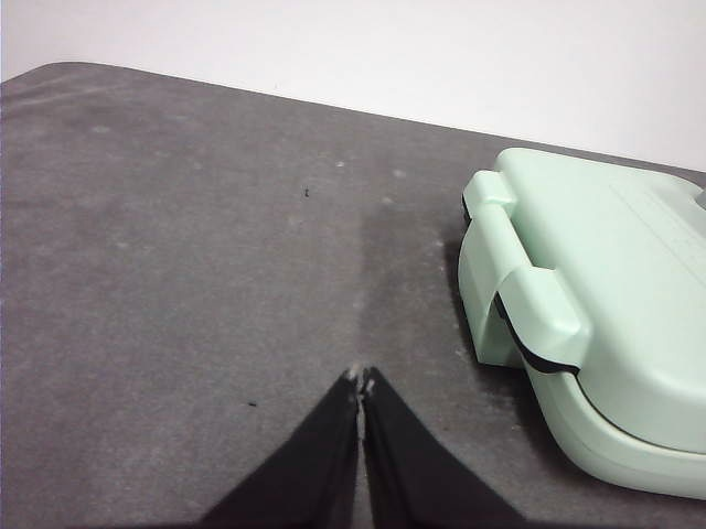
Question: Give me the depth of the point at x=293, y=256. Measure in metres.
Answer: 0.366m.

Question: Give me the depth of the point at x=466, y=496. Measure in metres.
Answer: 0.071m.

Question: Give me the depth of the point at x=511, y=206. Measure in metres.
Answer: 0.323m.

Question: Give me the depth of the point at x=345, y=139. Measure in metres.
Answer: 0.589m.

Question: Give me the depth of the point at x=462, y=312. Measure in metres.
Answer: 0.346m.

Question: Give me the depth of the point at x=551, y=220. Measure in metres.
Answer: 0.291m.

